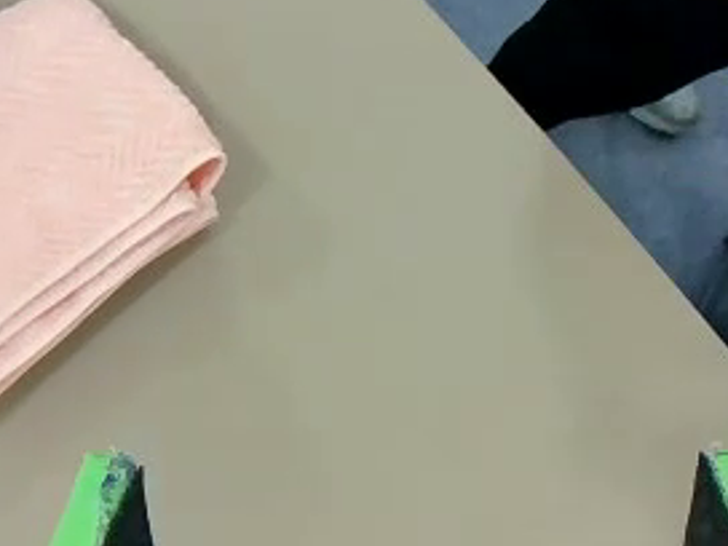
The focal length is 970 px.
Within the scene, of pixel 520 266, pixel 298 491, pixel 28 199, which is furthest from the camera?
pixel 520 266

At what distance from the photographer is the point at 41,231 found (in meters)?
0.593

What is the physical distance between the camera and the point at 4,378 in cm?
59.2

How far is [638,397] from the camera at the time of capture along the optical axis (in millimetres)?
709

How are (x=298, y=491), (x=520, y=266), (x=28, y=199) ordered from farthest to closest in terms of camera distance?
(x=520, y=266) → (x=298, y=491) → (x=28, y=199)

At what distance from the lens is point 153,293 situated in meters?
0.657

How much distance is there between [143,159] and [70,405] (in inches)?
6.84

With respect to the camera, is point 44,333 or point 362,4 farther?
point 362,4

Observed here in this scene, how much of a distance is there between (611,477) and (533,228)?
0.642 ft

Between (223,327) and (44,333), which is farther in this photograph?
(223,327)

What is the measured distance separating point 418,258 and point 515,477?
0.173m

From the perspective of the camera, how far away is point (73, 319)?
60.8cm

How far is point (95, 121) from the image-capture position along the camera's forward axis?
61.5cm

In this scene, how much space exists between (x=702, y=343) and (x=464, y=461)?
0.711 ft

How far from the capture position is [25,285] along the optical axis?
0.582 metres

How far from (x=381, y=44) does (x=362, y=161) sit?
9.7 cm

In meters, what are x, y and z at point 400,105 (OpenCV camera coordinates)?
(0.027, -0.125, 0.718)

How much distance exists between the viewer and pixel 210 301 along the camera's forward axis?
2.176 feet

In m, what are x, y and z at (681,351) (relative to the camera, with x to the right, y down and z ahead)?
(0.246, 0.063, 0.723)

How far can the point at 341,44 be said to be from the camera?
71.8 cm

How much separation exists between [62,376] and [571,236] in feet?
1.264

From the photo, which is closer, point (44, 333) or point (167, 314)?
point (44, 333)

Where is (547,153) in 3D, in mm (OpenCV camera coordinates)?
(141, -91, 732)
